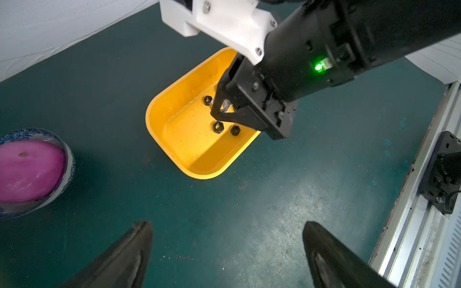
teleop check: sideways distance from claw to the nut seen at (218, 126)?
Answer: left: 1.9 cm
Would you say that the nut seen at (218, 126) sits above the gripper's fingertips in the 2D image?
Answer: yes
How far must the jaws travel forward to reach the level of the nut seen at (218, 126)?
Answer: 24.5 cm
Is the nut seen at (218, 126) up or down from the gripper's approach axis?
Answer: down
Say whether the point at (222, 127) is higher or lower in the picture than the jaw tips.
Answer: higher
